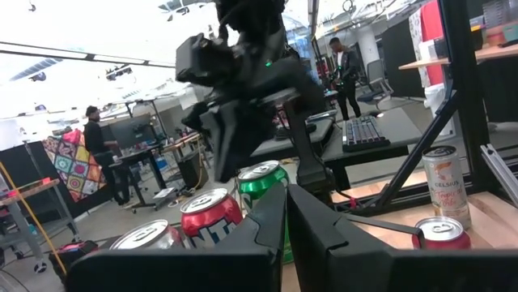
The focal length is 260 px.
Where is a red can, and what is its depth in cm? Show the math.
Position in the image: (211, 211)
Opposite edges: (183, 231), (237, 204)
Size in the image = sqrt((237 - 183)^2 + (231 - 204)^2) = 60 px
Real size: about 6.1 cm
Distance = focal length * real size / size in the image = 260 * 6.1 / 60 = 26.4 cm
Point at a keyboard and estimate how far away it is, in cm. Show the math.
Position in the image: (364, 137)
Opposite edges: (343, 137), (380, 130)
Size in the image = sqrt((380 - 343)^2 + (137 - 130)^2) = 38 px
Real size: about 14.6 cm
Distance = focal length * real size / size in the image = 260 * 14.6 / 38 = 99.9 cm
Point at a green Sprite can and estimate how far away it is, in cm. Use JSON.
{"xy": [260, 177], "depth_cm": 31.3}
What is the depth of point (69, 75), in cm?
466.1
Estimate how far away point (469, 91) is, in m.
0.534
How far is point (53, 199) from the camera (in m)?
3.544
